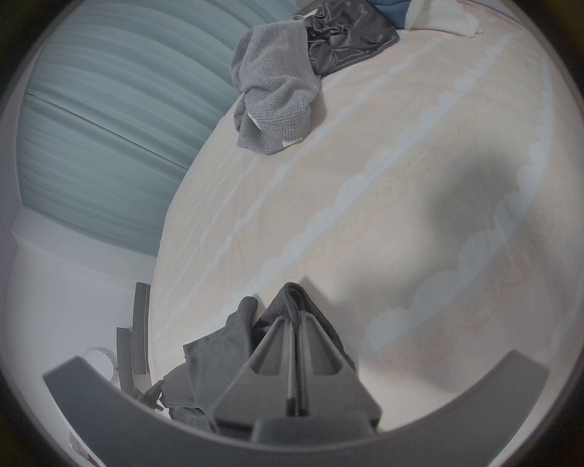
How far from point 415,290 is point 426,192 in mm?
53

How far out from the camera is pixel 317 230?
0.110 metres

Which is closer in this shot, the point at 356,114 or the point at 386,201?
the point at 386,201

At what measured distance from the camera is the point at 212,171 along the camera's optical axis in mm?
378

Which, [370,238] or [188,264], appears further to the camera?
[188,264]

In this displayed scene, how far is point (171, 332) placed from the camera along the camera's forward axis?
0.279 m

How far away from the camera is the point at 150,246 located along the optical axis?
1.720m

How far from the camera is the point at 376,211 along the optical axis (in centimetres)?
8.6

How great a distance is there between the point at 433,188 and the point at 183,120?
4.921ft

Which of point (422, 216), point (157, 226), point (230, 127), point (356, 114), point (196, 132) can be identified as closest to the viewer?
point (422, 216)

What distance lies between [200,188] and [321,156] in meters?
0.403

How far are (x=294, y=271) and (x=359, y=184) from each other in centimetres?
7.5

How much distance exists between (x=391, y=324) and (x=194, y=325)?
25.9 cm

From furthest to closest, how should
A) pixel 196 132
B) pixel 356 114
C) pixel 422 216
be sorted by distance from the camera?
pixel 196 132 → pixel 356 114 → pixel 422 216

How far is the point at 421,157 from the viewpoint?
7.3cm

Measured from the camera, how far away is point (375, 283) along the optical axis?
7.6 cm

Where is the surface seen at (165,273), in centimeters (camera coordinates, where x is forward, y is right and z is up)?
(45.3, -44.1, -13.6)

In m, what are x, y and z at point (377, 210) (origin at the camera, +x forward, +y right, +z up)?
(0.086, 0.051, 0.014)

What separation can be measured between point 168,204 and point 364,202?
75.11 inches

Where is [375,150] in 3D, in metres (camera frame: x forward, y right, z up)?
(0.096, 0.060, 0.060)

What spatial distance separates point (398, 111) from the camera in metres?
0.089

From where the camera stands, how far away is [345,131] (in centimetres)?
11.9

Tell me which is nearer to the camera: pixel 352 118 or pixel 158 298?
pixel 352 118
